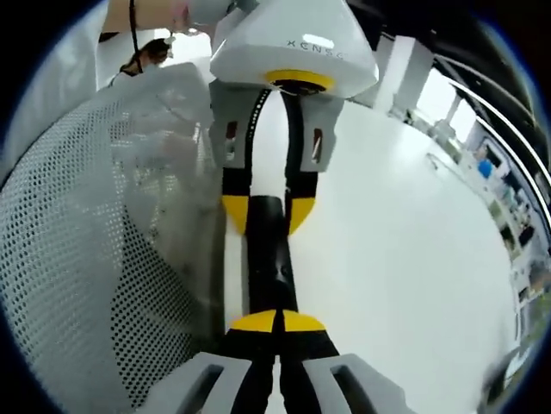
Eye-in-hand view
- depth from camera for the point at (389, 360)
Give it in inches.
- 4.5 in
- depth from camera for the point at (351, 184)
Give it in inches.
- 10.1 in
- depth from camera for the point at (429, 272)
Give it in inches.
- 7.1 in
